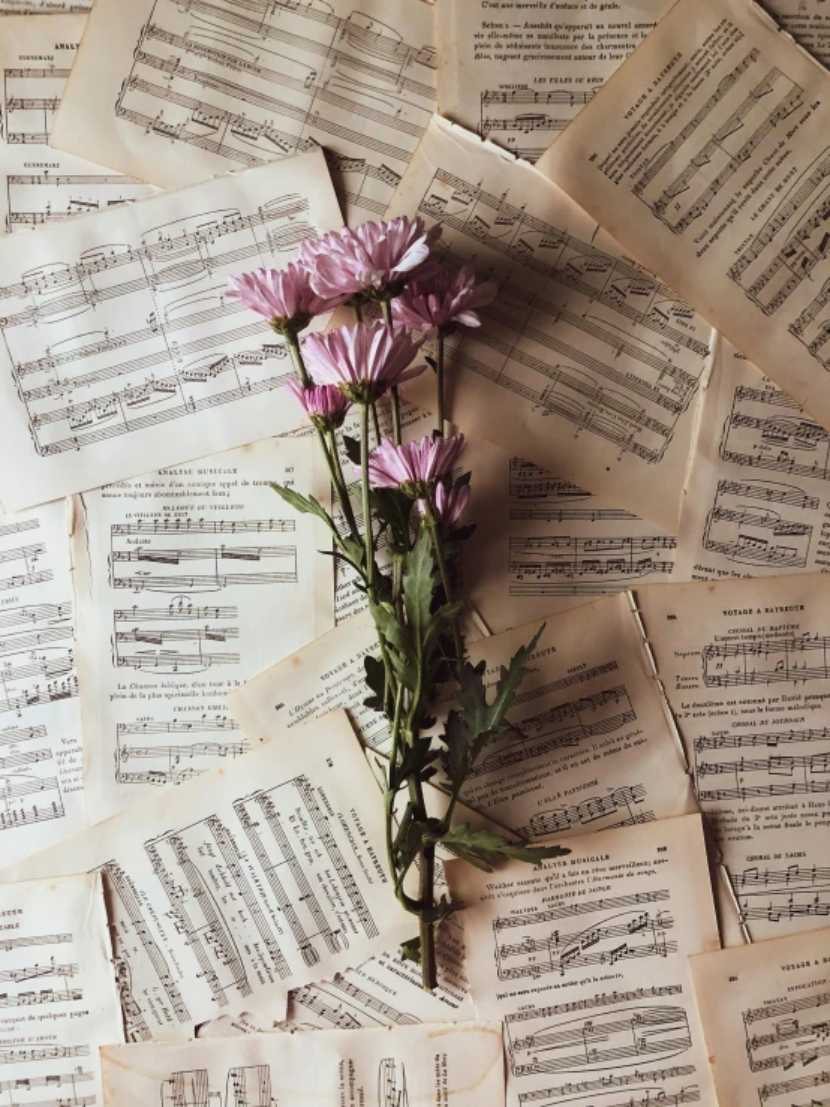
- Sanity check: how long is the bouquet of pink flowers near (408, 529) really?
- roughly 34.5 cm
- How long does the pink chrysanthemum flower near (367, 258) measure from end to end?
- roughly 5.9 cm
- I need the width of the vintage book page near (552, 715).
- roughly 10.0 cm
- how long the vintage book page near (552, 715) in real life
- roughly 22.0 cm
